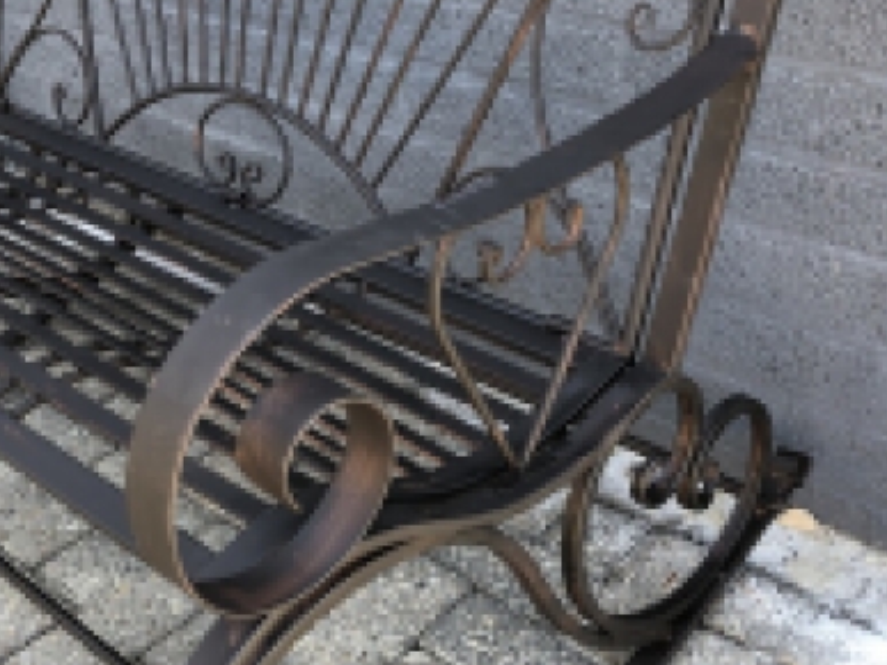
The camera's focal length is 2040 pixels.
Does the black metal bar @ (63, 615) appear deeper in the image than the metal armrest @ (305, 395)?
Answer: yep
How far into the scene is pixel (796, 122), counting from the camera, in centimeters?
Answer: 181.2 cm
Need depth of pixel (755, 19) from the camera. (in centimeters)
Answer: 150.6 cm
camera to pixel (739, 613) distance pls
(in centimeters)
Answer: 187.6 cm
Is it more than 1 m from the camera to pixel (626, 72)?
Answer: yep
